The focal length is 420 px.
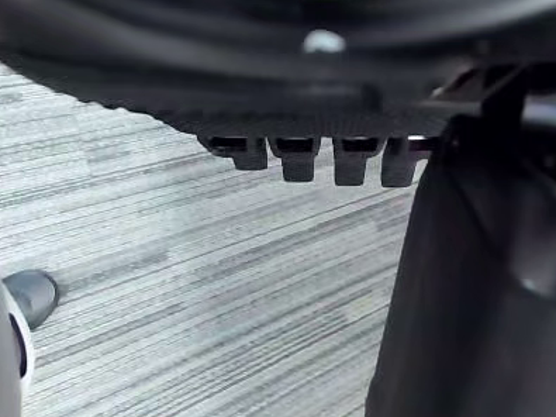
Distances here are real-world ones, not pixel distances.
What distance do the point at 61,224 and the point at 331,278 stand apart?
369 mm

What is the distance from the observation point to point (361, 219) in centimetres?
67.9

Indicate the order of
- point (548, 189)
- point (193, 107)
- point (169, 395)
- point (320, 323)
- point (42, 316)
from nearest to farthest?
point (548, 189)
point (193, 107)
point (42, 316)
point (169, 395)
point (320, 323)

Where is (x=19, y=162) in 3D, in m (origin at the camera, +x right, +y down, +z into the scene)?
(-0.300, -0.054, 0.537)

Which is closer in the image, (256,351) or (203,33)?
(203,33)

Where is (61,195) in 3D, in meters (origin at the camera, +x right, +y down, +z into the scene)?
(-0.258, -0.017, 0.548)

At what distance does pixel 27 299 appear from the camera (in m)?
0.494

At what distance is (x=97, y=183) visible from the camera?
1.842 feet

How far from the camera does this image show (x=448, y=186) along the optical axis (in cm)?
5.8

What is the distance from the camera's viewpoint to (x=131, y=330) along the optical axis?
56.1 cm

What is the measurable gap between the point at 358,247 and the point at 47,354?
0.430 metres

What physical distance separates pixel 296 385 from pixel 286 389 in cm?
1.6

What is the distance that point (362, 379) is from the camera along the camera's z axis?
2.152 feet

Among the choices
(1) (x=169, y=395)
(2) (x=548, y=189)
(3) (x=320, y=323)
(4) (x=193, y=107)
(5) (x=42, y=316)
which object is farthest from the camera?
(3) (x=320, y=323)

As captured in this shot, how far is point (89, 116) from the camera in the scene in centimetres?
56.4

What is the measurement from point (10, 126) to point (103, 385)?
0.326 m

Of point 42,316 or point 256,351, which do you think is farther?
point 256,351

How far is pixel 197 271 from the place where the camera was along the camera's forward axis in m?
0.592

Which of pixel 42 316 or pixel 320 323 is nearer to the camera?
pixel 42 316

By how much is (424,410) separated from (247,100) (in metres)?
0.050

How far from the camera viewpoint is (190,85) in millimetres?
59

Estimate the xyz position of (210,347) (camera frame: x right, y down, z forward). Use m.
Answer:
(-0.088, 0.186, 0.589)

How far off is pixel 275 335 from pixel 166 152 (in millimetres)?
298
